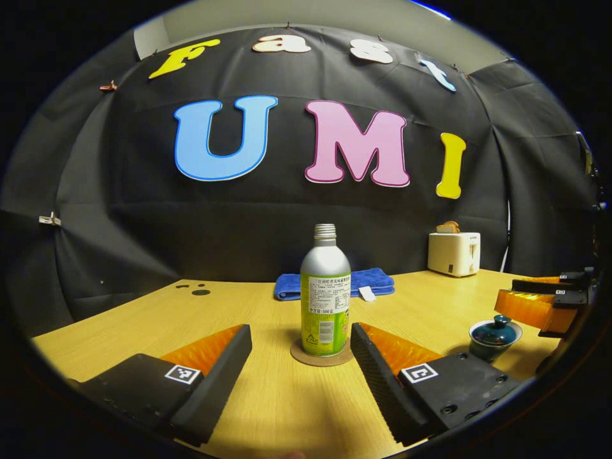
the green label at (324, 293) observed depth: 223 mm.
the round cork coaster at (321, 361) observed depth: 219 mm.
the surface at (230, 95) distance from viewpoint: 486 mm.
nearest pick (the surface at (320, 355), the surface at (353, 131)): The surface at (320, 355).
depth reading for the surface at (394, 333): 281 mm.
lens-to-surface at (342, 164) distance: 570 mm.
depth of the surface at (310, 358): 228 mm.
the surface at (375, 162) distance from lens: 581 mm.
